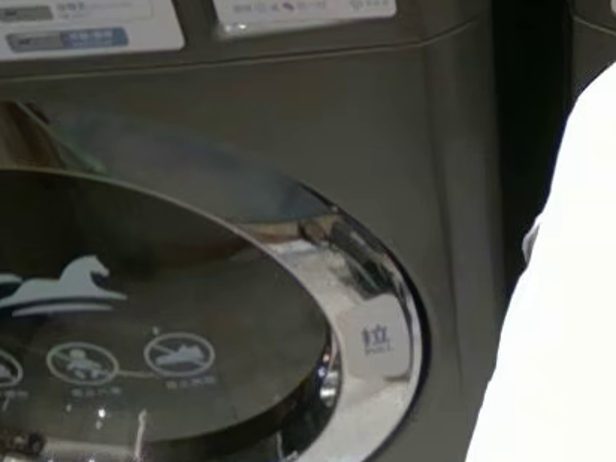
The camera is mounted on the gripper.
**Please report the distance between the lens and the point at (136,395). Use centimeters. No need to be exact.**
Approximately 90 centimeters.

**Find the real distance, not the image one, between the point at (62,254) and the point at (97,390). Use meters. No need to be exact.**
Approximately 0.17 meters.

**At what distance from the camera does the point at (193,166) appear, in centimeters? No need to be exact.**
Approximately 67 centimeters.

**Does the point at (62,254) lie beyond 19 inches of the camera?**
Yes.

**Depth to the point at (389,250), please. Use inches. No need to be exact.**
Approximately 29 inches.

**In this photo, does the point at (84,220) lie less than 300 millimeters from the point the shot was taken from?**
No.

